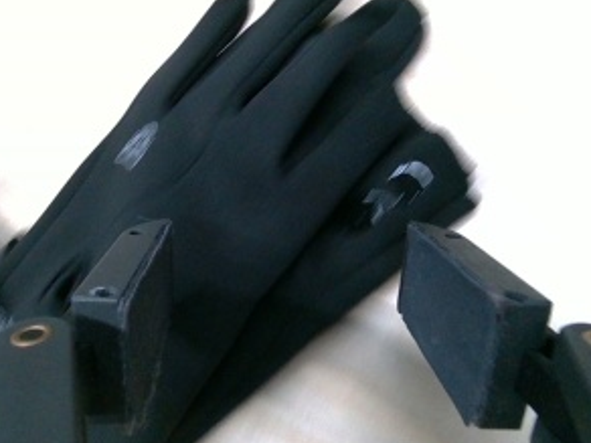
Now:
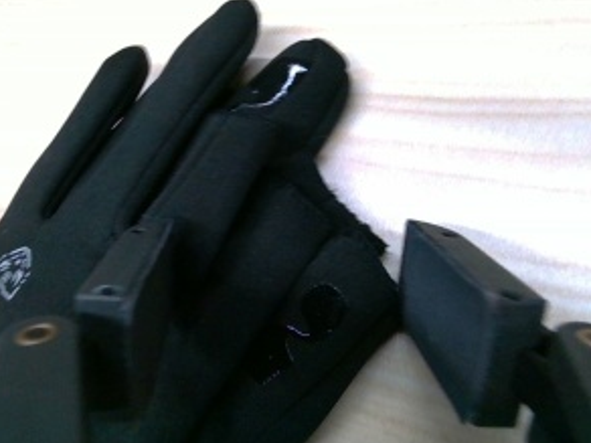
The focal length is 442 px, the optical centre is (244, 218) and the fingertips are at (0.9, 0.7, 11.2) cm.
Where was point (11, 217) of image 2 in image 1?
[139, 106]
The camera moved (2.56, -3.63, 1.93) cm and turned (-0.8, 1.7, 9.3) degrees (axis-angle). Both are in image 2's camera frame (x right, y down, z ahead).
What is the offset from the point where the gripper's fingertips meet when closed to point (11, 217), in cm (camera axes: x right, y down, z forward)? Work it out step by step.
In image 1: (139, 106)
Lens distortion: small
Without the rotation = (139, 106) rotated by (0.8, -1.7, -9.3) degrees = (107, 118)
Disparity in y = 118 - 217 = -99 px
Pixels from centre = 118 - 218 = -100 px
Depth = (focal length * move down - pixels from centre * move ahead) / disparity = (442 * (-3.63) - (-100) * 1.93) / (-99) = (-1604.46 - (-193)) / (-99) = -1411.46 / (-99) = 14.3 cm
Right of the camera = (x - centre x) * depth / focal length = (11 - 244) * 14.3 / 442 = -7.5 cm
Down from the camera = (y - centre y) * depth / focal length = (217 - 218) * 14.3 / 442 = 0.0 cm
Offset = (right, down, depth) - fingertips = (-7.5, 0.0, 14.3) - (0.9, 0.7, 11.2) = (-8.4, -0.7, 3.1) cm
Between the fingers? no
